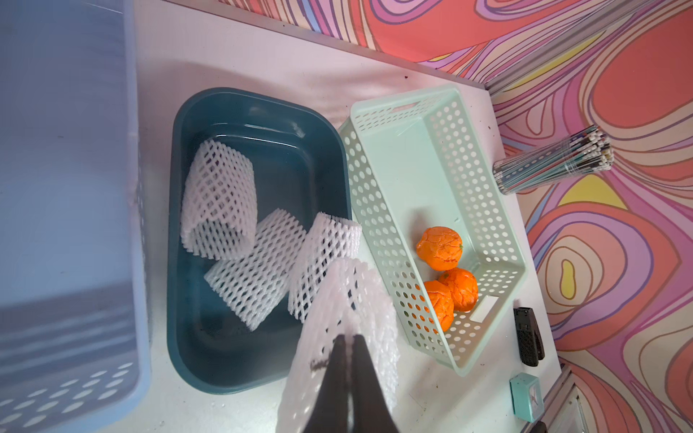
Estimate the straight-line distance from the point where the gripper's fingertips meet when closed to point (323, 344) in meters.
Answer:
0.018

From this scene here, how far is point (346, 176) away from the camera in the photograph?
274 mm

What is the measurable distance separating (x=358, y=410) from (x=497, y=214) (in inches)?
18.04

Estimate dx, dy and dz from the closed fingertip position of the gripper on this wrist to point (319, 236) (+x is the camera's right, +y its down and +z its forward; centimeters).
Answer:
(-2.6, -2.9, 13.3)

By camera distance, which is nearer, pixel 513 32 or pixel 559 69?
pixel 513 32

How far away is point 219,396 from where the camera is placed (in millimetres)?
232

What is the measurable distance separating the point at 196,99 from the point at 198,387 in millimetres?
210

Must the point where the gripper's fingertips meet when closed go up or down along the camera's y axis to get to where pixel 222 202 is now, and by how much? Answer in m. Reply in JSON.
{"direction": "up", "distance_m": 0.058}

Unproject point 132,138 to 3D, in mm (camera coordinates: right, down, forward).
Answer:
(-147, -47, 165)

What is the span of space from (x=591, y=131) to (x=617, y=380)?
1.754ft

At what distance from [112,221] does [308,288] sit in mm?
180

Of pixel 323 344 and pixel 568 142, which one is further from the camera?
pixel 568 142

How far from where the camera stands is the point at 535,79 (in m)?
0.613

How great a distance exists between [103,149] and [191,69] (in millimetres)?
119

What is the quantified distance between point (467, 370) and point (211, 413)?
28.7 centimetres

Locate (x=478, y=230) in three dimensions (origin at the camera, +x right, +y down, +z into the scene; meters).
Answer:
(0.252, 0.031, 0.468)

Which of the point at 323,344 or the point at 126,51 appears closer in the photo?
the point at 323,344

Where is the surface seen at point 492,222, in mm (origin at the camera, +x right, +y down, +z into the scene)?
(264, 16, 444)

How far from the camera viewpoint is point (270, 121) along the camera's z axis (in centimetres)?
27.2

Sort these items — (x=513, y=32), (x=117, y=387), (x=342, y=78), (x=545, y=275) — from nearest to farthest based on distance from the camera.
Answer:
(x=117, y=387), (x=342, y=78), (x=513, y=32), (x=545, y=275)

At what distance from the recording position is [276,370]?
20.6 centimetres

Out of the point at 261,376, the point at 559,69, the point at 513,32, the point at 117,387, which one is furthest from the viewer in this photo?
the point at 559,69

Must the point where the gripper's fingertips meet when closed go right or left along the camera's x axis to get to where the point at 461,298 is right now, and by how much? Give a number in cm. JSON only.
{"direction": "right", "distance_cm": 17.4}

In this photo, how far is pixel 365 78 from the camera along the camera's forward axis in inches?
16.26

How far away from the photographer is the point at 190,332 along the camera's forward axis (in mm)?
219

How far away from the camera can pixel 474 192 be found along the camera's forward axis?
44.9 centimetres

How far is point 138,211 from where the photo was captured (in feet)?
0.524
